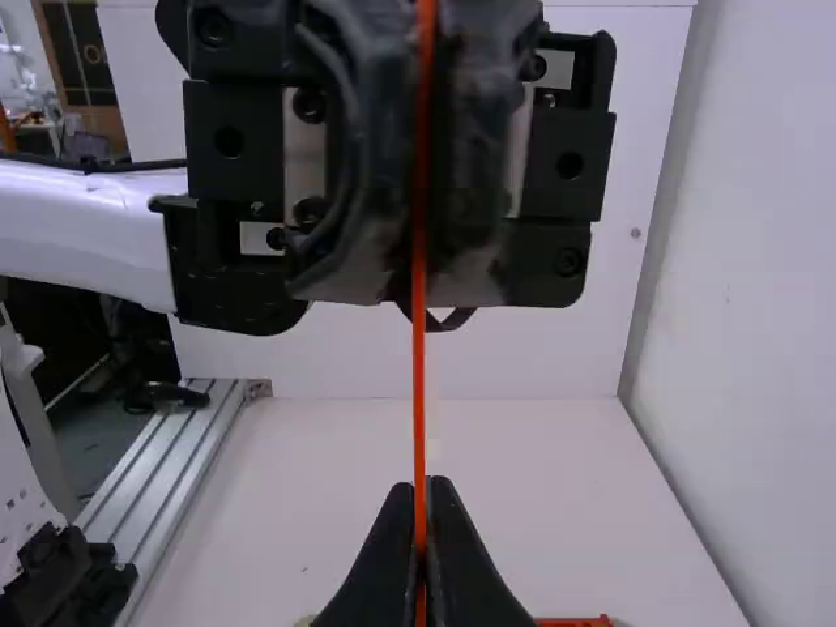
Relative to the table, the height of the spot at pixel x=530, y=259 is 50 centimetres.
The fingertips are 47 centimetres off the table.
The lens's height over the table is 54 centimetres.
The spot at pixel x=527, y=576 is 0 centimetres above the table.
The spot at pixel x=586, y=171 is 52 centimetres above the table.
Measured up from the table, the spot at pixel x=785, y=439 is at 19 centimetres.
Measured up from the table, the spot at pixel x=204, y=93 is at 53 centimetres.
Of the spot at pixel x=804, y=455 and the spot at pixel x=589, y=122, the spot at pixel x=589, y=122 is higher.
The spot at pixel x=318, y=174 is 52 centimetres above the table.
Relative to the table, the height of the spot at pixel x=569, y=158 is 52 centimetres.
